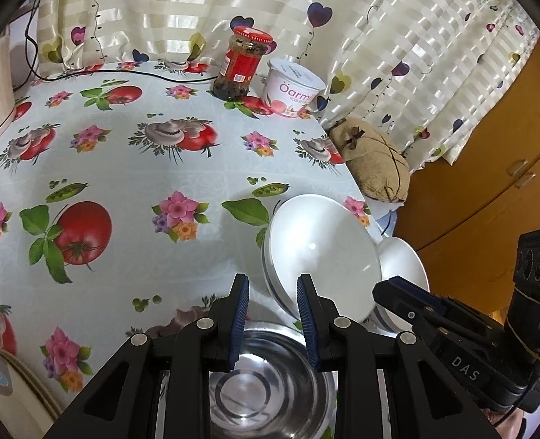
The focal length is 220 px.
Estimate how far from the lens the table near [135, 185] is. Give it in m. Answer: 0.199 m
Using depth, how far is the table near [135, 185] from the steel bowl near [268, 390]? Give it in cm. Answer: 23.6 cm
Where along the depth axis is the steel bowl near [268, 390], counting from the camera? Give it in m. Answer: 0.150 m
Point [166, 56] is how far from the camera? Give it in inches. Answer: 13.1 in
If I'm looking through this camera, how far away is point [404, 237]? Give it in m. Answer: 0.881 m
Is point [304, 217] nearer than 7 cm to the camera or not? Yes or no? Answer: No
